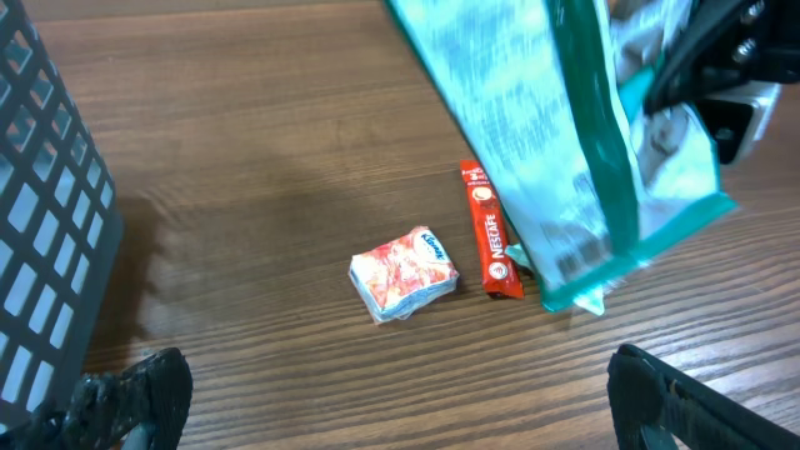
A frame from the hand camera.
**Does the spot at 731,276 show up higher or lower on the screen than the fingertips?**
Higher.

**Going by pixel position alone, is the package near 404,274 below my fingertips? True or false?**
False.

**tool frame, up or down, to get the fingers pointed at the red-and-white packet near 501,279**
down

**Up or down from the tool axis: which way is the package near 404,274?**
down

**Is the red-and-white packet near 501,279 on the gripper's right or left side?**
right

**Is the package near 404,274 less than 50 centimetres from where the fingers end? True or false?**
True.

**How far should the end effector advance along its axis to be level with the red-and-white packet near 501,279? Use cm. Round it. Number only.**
20

